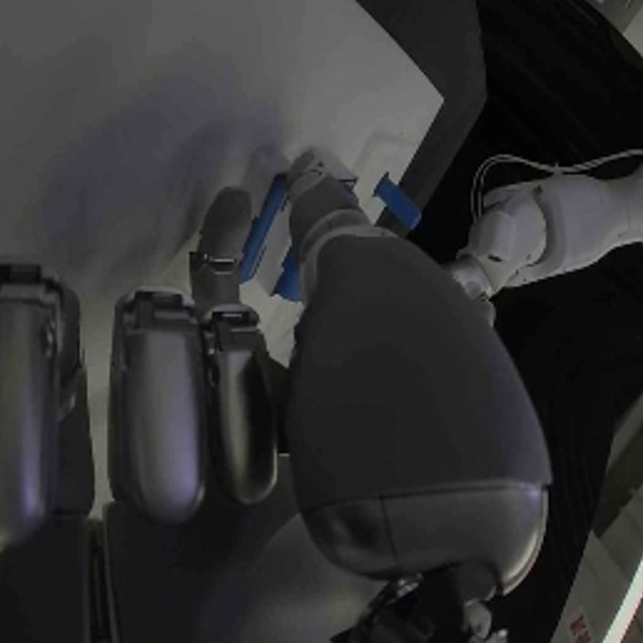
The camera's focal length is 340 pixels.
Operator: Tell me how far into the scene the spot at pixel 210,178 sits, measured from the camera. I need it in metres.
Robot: 0.127
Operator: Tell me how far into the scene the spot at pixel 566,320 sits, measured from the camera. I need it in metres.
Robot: 0.956
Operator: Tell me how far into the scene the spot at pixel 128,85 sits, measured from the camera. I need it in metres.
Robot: 0.073
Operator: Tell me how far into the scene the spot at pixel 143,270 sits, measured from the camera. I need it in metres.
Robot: 0.124
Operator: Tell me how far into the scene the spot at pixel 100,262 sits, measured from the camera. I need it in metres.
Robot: 0.103
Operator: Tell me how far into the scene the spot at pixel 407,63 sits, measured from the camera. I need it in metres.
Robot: 0.216
